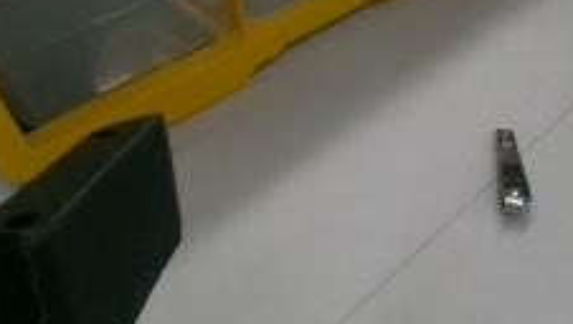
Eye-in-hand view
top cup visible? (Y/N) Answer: N
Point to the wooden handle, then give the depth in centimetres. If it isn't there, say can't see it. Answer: can't see it
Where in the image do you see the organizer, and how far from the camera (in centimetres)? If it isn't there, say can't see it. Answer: (82,3), 25 centimetres
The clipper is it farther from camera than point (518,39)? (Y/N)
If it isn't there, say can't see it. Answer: N
